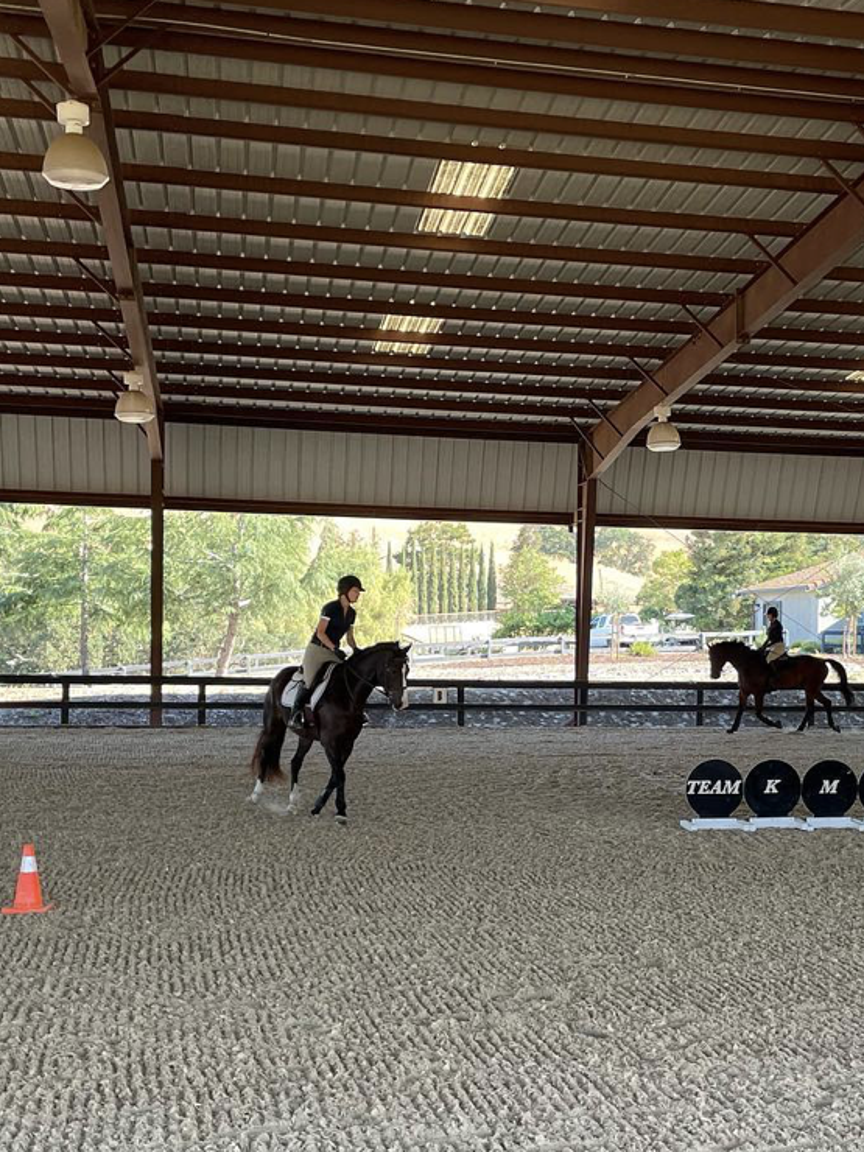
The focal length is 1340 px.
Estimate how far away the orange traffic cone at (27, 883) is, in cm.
653.1
